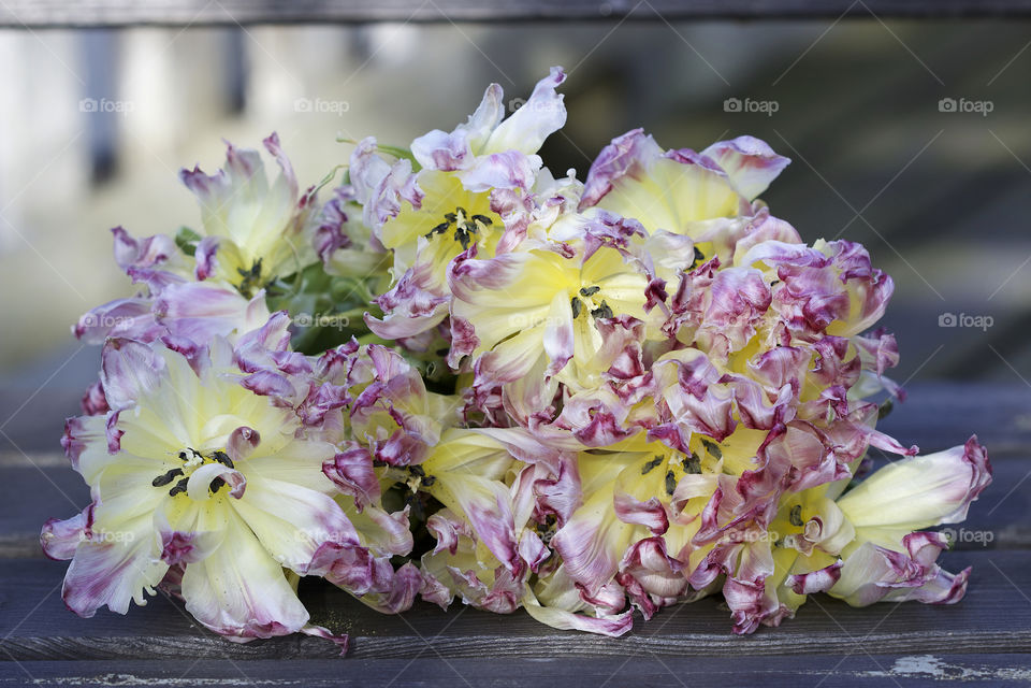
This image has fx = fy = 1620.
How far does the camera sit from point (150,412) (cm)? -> roughly 56.9 cm
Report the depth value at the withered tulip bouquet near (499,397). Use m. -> roughly 0.597 m
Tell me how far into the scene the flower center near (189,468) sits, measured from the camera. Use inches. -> roughly 22.5 in
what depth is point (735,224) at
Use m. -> roughly 0.606 m
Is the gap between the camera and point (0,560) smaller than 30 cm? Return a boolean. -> false
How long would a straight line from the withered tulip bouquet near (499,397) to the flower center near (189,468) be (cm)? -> roughly 11.5 cm
